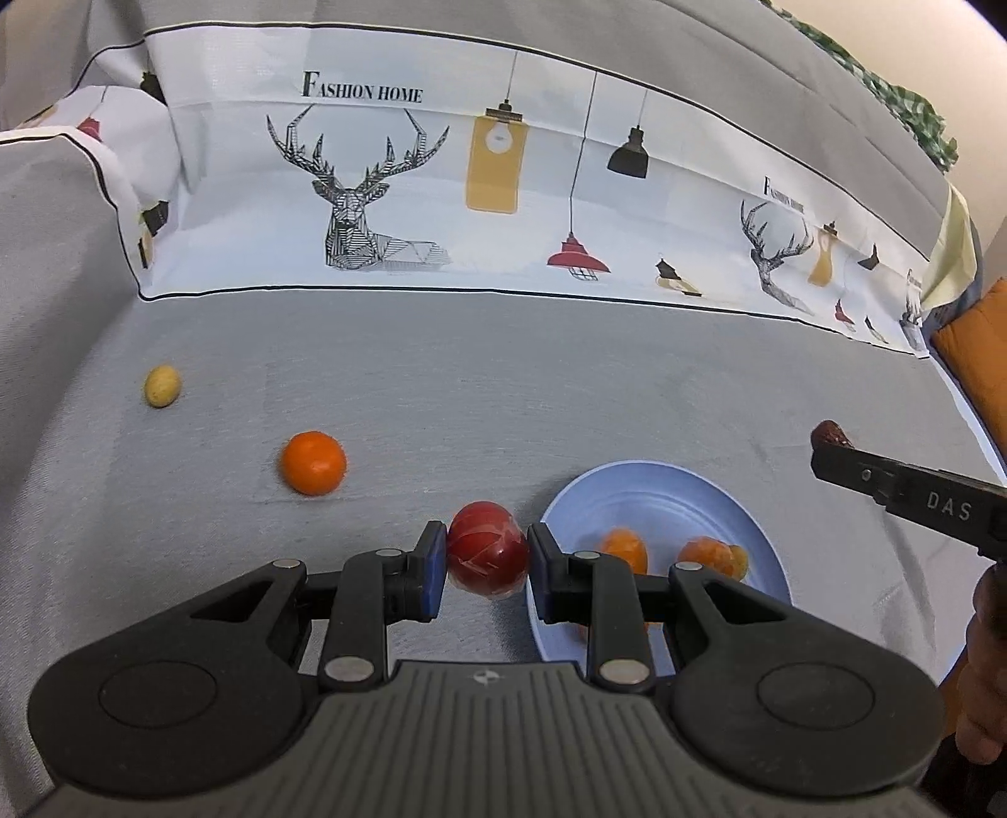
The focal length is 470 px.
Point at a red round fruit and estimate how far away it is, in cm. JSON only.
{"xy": [489, 555], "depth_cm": 13.4}
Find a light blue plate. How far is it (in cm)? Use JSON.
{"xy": [655, 492], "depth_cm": 31.1}
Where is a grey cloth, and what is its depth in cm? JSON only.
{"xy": [503, 377], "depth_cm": 36.3}
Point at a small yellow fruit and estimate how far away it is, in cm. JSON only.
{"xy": [162, 386], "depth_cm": 25.4}
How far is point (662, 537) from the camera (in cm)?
29.5
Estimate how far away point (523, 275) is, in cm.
46.1
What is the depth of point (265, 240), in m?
0.40
